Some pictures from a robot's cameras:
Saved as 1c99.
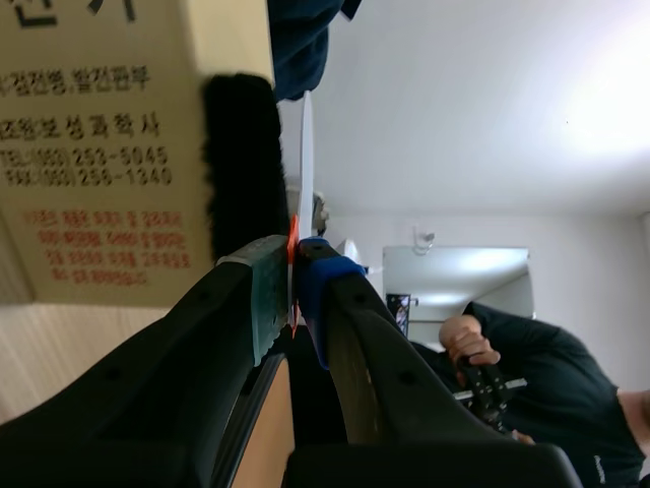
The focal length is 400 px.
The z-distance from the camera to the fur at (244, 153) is 15.5cm.
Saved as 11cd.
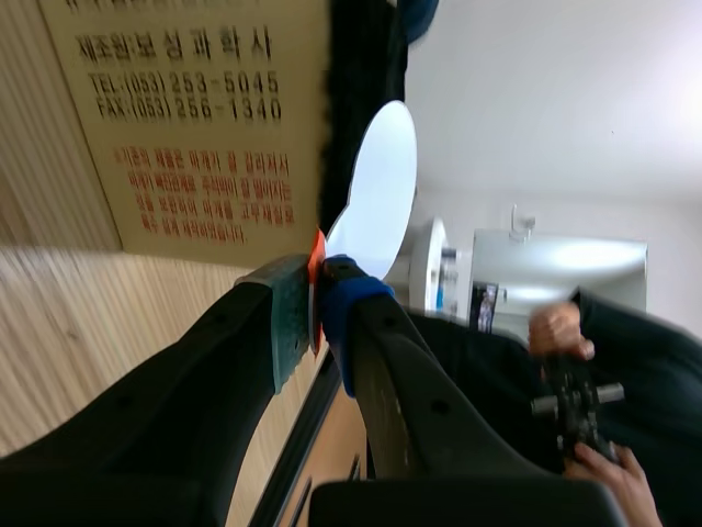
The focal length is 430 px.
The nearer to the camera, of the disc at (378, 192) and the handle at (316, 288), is the handle.
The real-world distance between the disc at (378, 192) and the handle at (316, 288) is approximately 6.5cm.
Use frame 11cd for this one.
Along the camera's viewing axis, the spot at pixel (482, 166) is 209.9cm out.
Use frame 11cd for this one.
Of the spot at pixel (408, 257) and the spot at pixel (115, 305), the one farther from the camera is the spot at pixel (408, 257).
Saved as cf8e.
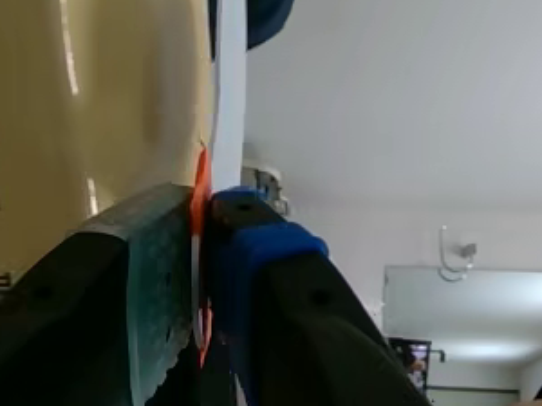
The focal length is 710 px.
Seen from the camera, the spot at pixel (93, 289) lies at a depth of 8.6cm.
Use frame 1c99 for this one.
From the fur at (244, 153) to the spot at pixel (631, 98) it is 165.6cm.
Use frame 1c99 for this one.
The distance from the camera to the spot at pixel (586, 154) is 169.3cm.
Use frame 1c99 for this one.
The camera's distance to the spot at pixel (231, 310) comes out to 8.4cm.
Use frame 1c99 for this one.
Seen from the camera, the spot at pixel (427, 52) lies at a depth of 124.6cm.
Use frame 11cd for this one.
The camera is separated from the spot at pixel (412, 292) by 217.4cm.
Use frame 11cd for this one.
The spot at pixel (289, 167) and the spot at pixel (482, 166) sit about 210.3cm from each other.
